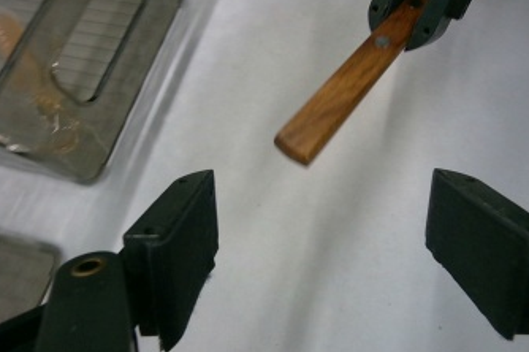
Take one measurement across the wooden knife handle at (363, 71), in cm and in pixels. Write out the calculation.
Physical span ≈ 1.5 cm
Edges: (349, 57), (375, 82)
Span in the image = √((375 - 349)² + (82 - 57)²) = 36 px
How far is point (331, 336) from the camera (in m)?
0.158
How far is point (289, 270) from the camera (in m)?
0.171
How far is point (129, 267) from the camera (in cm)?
6.6
